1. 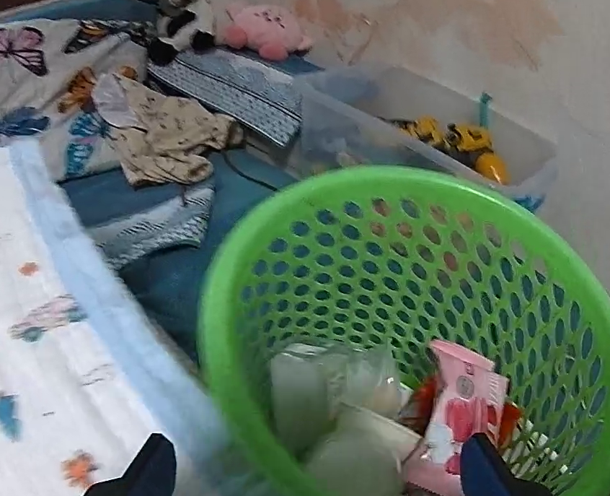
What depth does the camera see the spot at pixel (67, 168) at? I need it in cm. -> 86 centimeters
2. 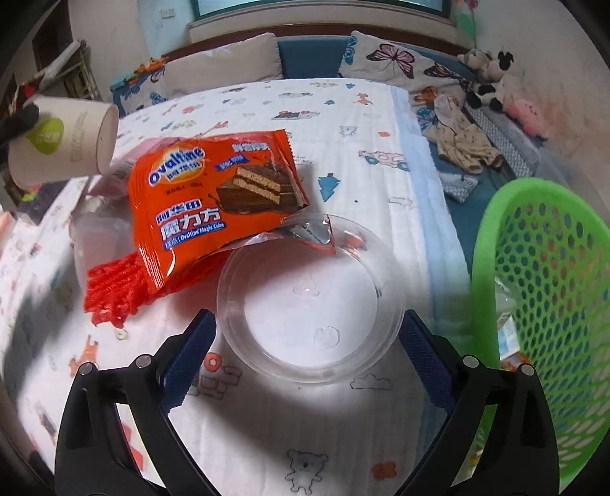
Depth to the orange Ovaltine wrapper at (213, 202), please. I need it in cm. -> 10 centimeters
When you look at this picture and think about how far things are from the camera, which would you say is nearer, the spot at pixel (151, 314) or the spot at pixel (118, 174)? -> the spot at pixel (151, 314)
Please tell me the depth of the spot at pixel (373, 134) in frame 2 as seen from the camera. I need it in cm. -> 23 centimeters
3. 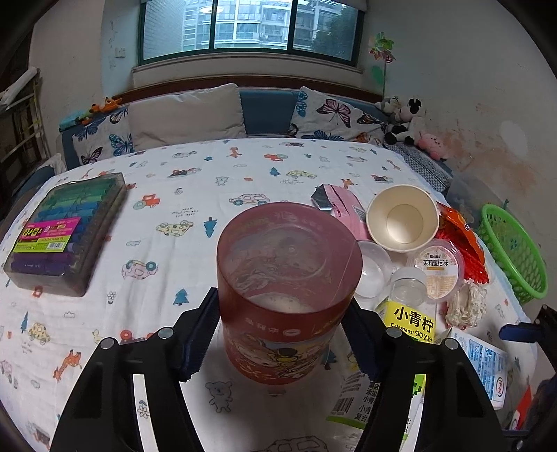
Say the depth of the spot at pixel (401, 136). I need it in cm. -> 107 centimeters
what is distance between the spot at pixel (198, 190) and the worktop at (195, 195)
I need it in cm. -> 1 centimeter
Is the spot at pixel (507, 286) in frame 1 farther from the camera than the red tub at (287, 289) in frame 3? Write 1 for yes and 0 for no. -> 1
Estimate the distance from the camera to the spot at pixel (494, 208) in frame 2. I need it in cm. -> 12 centimeters
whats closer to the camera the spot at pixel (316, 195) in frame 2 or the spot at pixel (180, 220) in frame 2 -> the spot at pixel (180, 220) in frame 2
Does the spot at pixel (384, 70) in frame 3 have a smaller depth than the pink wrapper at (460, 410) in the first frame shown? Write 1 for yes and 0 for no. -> 0
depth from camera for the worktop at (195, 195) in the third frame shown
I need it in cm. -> 29 centimeters
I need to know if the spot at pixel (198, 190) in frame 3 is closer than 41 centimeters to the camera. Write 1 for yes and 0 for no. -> 1
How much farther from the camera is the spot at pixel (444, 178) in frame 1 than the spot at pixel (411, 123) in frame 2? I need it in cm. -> 8 centimeters
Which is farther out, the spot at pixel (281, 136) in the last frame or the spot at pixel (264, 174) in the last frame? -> the spot at pixel (281, 136) in the last frame
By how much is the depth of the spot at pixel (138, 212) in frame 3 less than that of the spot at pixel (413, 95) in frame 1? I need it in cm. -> 65 centimeters
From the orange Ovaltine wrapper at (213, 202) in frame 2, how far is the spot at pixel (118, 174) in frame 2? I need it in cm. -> 17 centimeters
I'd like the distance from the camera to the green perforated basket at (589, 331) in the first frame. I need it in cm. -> 26 centimeters
